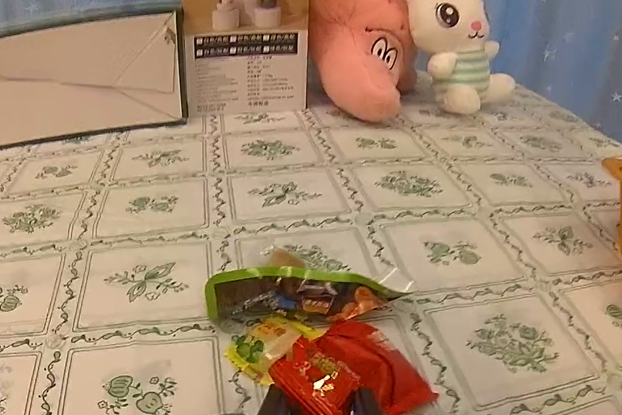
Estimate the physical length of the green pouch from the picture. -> Approximately 4.0 inches.
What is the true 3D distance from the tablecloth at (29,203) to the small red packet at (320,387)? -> Approximately 13.1 inches.
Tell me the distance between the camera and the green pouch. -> Approximately 10.0 inches.
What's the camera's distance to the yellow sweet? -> Approximately 9.5 inches.
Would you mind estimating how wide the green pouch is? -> Approximately 1.1 inches.
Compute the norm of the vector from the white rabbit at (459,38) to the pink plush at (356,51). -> Approximately 4.7 inches.
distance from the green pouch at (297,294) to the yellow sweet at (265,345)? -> Approximately 1.3 inches.
